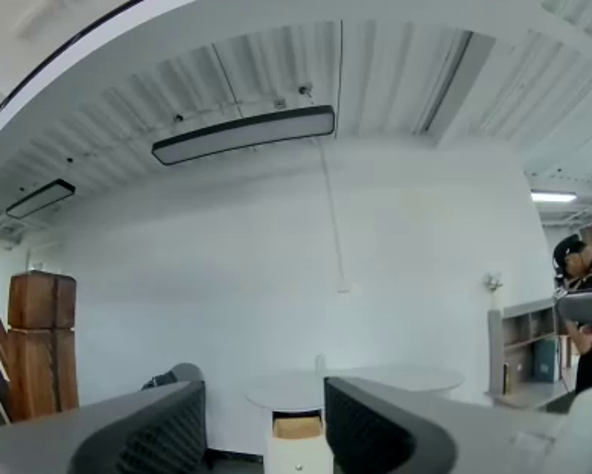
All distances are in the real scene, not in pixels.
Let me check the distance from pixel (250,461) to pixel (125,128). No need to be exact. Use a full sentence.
distance from pixel (250,461) to pixel (125,128) is roughly 2.7 m

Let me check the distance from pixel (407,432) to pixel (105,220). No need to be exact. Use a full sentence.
distance from pixel (407,432) to pixel (105,220) is roughly 2.7 m

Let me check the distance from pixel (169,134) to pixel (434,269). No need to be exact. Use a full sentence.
distance from pixel (169,134) to pixel (434,269) is roughly 2.2 m

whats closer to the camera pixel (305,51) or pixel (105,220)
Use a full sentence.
Pixel (305,51) and pixel (105,220) differ in depth, and the closer of them is pixel (305,51).

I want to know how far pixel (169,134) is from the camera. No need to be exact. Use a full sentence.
Pixel (169,134) lies at roughly 1.6 m from the camera.

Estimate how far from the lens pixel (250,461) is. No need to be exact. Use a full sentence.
The camera's distance to pixel (250,461) comes out to 1.2 m.

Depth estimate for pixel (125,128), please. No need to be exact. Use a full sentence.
From the viewpoint of this photo, pixel (125,128) is 1.4 m away.

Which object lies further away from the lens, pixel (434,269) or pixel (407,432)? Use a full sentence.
Comparing pixel (434,269) with pixel (407,432), the object at greater depth is pixel (434,269).

